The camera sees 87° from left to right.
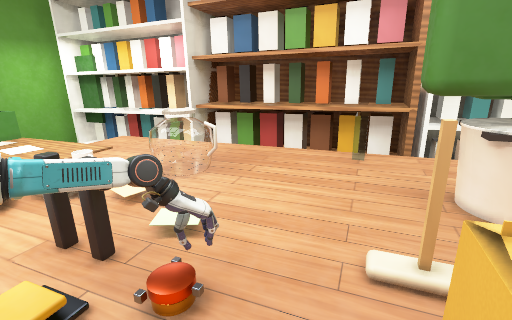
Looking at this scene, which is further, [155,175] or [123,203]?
[123,203]

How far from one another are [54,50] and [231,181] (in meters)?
3.50

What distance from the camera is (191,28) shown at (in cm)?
257.6

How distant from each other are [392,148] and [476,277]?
2.59 m

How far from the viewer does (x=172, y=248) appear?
2.735ft

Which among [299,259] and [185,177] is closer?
[299,259]

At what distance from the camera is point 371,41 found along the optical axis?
2.45m

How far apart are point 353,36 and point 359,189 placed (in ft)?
5.06

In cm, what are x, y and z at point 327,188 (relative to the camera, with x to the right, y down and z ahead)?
(33.2, 13.2, 126.8)

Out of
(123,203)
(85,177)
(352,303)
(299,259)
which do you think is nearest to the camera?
(85,177)

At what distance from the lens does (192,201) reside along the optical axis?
0.62m

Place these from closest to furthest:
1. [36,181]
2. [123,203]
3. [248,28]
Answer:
[36,181] < [123,203] < [248,28]

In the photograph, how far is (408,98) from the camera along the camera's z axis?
7.103 feet

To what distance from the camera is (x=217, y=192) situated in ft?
4.10

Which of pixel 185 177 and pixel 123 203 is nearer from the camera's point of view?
pixel 123 203

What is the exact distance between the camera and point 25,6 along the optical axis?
122.49 inches

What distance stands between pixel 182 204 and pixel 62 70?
3966 millimetres

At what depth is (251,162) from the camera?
5.576ft

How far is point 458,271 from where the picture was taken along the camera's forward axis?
32.9cm

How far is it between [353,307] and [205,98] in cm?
260.4

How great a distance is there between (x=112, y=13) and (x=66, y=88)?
128.1 centimetres

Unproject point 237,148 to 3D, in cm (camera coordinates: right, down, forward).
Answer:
(-14.0, -8.7, 206.3)

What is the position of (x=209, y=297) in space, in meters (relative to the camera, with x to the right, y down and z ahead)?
(-0.109, 0.323, 0.641)
